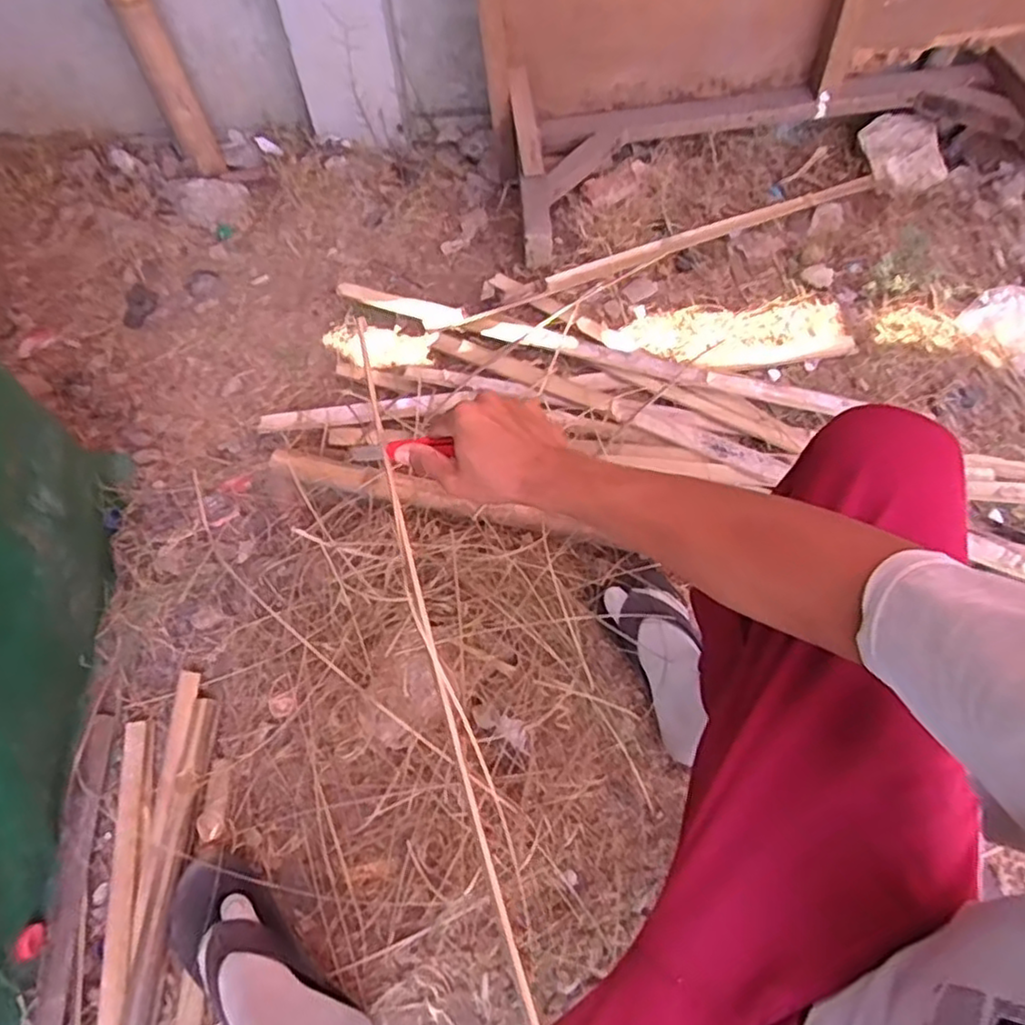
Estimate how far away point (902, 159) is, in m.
1.248
